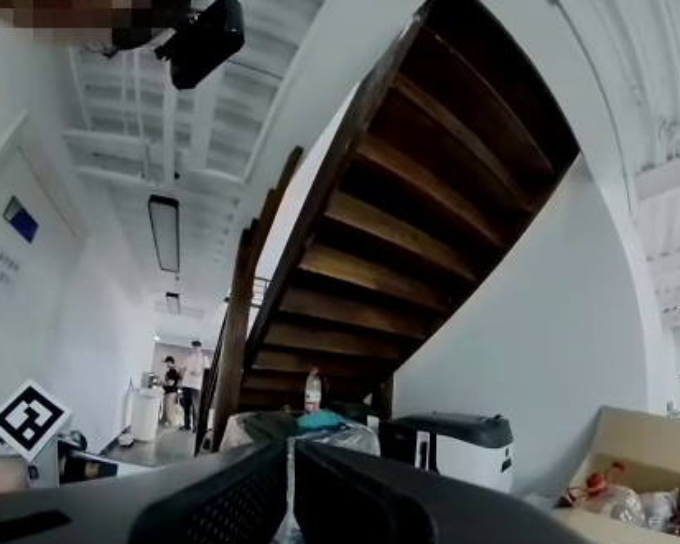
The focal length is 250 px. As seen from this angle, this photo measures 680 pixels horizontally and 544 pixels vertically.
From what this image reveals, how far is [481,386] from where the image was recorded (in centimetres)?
141.4

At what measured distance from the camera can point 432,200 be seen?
117.5 centimetres

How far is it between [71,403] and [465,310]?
3.265 metres

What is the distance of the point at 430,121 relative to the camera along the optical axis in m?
0.958

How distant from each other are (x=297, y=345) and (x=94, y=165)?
1.825m

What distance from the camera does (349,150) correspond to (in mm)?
912

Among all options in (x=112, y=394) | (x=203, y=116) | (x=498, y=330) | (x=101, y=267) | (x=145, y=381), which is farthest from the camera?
(x=145, y=381)

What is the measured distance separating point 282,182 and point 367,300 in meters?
0.866

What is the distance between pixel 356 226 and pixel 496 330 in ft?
3.629

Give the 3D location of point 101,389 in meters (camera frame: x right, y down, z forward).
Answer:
(-2.677, 1.236, 1.804)

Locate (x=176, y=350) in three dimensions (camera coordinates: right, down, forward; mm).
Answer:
(-3221, 1476, 4092)

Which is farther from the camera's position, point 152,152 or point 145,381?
point 145,381

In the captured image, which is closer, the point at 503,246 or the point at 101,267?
the point at 503,246

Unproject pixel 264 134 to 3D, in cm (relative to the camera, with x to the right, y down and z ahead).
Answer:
(-34.1, -68.2, 113.9)

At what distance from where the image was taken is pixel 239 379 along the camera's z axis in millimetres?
1438

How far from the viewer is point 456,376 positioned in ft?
5.149

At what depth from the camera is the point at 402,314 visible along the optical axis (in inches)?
68.38

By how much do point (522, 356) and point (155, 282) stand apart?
4.477 m

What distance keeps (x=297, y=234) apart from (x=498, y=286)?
1276mm

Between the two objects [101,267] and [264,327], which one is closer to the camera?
[264,327]

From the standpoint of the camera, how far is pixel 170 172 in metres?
1.206

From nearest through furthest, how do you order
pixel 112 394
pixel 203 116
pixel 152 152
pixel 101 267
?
pixel 203 116 → pixel 152 152 → pixel 101 267 → pixel 112 394

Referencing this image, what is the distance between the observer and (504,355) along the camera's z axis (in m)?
1.366
